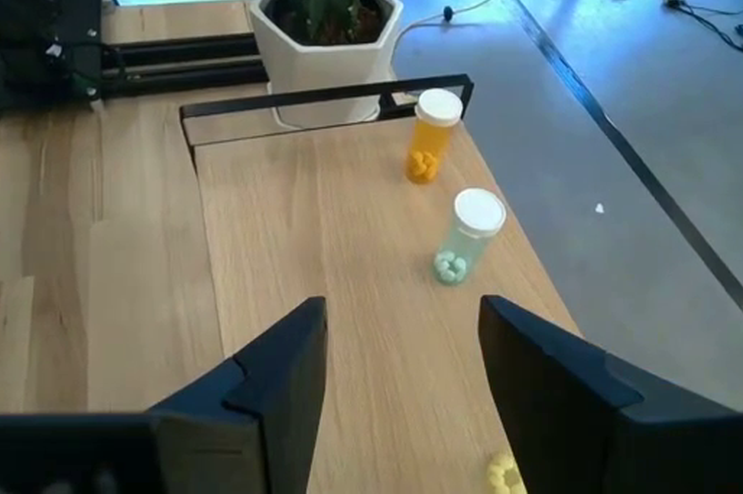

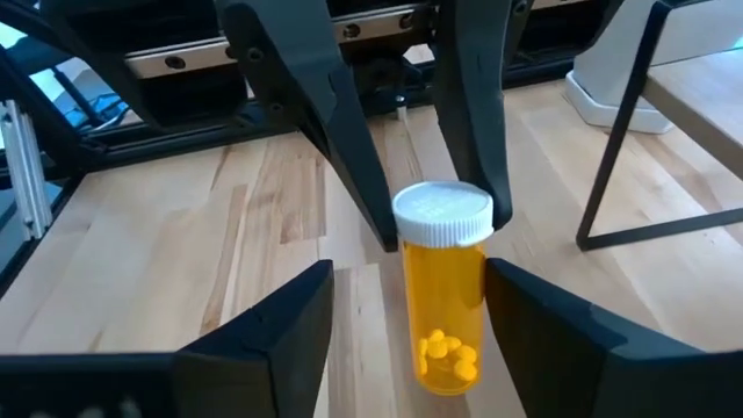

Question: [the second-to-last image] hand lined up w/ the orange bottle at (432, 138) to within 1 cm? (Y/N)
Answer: N

